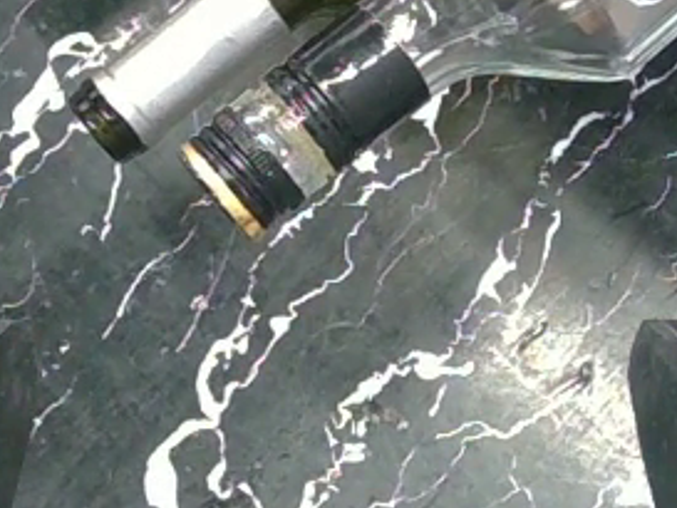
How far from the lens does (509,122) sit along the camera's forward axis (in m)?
0.399

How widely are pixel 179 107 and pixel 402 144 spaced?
0.102 m

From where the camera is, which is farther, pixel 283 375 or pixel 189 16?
pixel 283 375

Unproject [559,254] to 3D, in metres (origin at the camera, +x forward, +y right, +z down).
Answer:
(0.382, 0.079, 0.000)

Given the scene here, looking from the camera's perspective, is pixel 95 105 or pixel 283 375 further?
pixel 283 375

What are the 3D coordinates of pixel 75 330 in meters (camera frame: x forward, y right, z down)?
(0.410, -0.099, 0.029)

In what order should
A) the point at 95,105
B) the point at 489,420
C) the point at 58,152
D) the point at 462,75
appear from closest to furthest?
the point at 462,75
the point at 95,105
the point at 489,420
the point at 58,152

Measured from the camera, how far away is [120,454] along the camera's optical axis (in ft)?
1.291

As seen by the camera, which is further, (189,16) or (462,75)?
(189,16)

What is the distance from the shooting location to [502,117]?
0.400m

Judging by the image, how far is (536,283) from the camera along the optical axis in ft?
1.250

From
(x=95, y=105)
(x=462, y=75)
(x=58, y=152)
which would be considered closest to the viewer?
(x=462, y=75)

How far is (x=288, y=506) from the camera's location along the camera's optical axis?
0.377 metres

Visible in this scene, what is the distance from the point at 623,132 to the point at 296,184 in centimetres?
18.6

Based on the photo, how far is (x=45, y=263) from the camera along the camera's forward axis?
1.376 ft

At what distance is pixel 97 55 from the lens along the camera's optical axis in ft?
1.443

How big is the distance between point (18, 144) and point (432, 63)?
0.244 m

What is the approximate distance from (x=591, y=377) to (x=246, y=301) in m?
0.127

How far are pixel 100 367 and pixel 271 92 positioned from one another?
192 millimetres

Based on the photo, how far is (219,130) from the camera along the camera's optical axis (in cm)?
24.4

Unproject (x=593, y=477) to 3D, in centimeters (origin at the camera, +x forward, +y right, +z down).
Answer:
(36.0, 8.5, 7.4)

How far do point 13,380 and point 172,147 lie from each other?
0.284 m

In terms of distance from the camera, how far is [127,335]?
1.329ft
